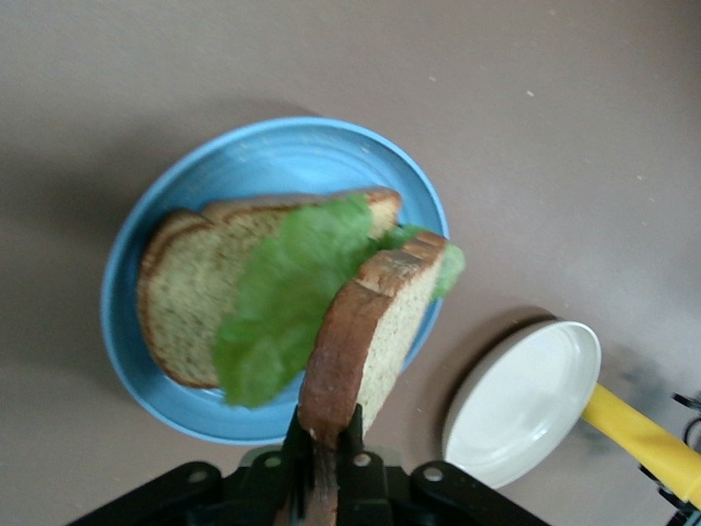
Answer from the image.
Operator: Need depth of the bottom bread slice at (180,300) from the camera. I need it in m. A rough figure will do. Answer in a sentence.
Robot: The bottom bread slice at (180,300) sits 0.21m from the camera.
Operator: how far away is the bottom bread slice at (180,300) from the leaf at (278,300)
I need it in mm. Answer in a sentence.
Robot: The leaf at (278,300) and the bottom bread slice at (180,300) sit about 65mm from each other.
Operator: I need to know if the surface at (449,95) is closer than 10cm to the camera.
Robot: nope
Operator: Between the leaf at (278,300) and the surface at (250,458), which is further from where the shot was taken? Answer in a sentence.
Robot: Depth comparison of the surface at (250,458) and the leaf at (278,300): the farther is the leaf at (278,300).
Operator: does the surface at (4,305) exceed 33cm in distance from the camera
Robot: nope
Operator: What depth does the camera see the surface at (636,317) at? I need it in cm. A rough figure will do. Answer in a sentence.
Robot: In camera coordinates, the surface at (636,317) has a depth of 51cm.
